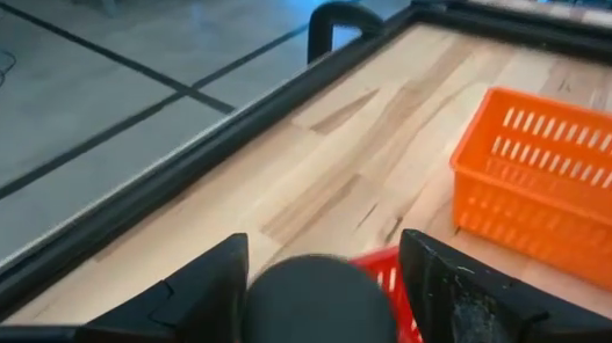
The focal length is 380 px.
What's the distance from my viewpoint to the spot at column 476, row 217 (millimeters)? About 242 millimeters from the camera.
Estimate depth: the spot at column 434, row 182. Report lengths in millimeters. Approximately 294 millimeters.
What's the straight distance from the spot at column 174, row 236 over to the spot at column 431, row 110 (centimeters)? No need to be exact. 26 centimeters or so.
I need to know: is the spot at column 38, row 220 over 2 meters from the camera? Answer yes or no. no
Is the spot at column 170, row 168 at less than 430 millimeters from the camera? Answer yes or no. yes
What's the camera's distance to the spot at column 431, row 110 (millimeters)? The spot at column 431, row 110 sits about 370 millimeters away.
